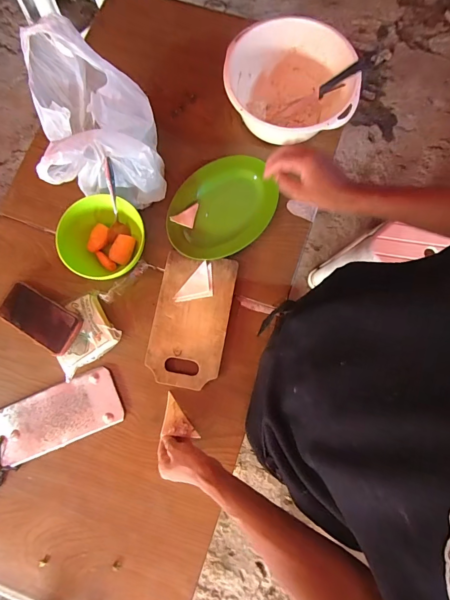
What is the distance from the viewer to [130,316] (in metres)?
0.654

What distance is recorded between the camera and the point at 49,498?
599 mm

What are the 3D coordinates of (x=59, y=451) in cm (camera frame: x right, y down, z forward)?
(-29.6, 26.9, 61.0)

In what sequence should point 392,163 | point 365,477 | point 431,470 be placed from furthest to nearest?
1. point 392,163
2. point 365,477
3. point 431,470

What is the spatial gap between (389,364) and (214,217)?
0.503 meters

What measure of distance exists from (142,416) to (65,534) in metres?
0.234

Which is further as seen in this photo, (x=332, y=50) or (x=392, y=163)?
(x=392, y=163)

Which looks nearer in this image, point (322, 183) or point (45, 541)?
point (322, 183)

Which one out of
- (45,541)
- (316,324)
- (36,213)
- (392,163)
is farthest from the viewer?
(392,163)

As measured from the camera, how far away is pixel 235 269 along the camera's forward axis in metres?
0.659

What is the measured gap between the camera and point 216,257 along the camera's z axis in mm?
674

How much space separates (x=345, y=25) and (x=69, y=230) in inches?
75.09

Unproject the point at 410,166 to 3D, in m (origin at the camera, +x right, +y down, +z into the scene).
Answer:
(0.832, -0.598, 1.589)

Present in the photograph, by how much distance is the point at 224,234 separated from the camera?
69.4cm

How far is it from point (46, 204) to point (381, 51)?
1838 mm

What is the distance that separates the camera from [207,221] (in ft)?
2.265

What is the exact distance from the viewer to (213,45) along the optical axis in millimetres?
750

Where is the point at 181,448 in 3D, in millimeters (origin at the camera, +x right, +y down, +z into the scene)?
(-66, 224, 521)

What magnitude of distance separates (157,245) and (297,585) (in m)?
0.549

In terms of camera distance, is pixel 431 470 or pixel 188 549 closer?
pixel 431 470

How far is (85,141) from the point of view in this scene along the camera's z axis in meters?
0.453

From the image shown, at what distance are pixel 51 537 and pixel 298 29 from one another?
102.9cm

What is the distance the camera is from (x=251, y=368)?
2.116 ft
